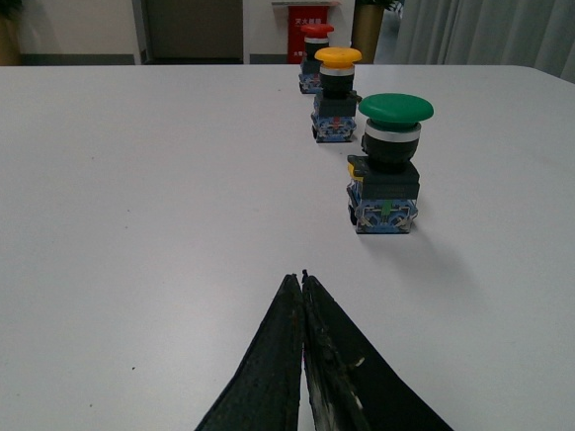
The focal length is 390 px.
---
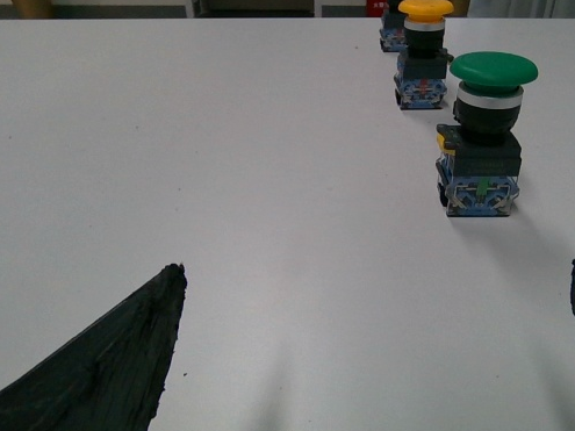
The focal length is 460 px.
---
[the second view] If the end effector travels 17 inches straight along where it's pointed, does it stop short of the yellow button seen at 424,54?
No.
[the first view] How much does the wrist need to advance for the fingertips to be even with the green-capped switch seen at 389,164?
Approx. 4.8 inches.
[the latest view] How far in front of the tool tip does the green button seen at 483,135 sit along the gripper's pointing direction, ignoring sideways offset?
Approximately 4.8 inches.
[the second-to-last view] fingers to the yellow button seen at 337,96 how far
Roughly 10.5 inches.
